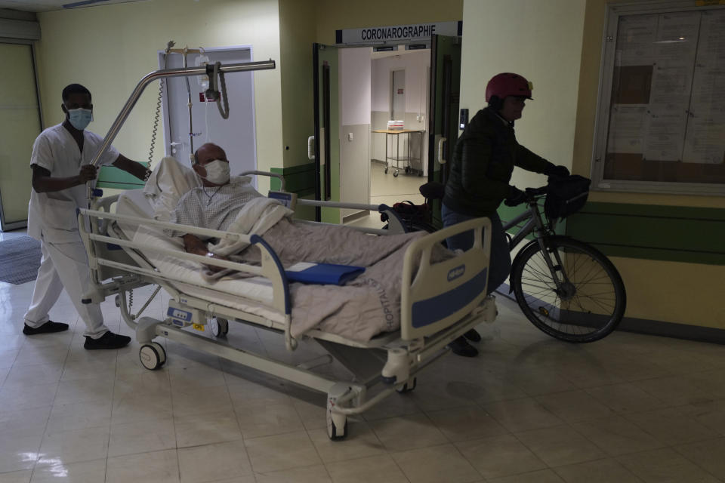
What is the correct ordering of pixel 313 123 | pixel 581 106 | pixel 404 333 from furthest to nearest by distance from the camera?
pixel 313 123, pixel 581 106, pixel 404 333

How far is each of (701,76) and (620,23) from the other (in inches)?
22.3

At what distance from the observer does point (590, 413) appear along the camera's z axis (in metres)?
2.82

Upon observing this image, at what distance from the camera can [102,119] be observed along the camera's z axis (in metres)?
6.73

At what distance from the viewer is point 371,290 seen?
7.64 ft

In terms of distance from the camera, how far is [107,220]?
3.30 metres

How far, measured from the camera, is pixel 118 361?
3398 millimetres

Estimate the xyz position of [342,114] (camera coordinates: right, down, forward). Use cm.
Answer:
(-23, -148, 671)

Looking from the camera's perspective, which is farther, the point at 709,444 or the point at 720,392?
the point at 720,392

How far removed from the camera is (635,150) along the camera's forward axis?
11.8 feet

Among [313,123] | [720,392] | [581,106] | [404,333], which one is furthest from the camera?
[313,123]

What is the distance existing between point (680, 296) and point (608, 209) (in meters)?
0.70

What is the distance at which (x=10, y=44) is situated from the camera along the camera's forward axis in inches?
260

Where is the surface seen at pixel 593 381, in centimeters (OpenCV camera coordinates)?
(125, 76, 312)

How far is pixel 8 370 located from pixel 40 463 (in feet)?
3.58

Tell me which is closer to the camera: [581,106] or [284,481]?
[284,481]

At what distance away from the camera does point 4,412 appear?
9.32 ft

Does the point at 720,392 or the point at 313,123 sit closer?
the point at 720,392

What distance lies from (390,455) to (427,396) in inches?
21.8

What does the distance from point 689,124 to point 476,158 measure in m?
1.46

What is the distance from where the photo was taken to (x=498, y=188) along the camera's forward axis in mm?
3117

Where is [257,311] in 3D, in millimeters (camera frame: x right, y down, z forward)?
(-465, 311, 2564)

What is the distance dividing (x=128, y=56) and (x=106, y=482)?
17.4ft
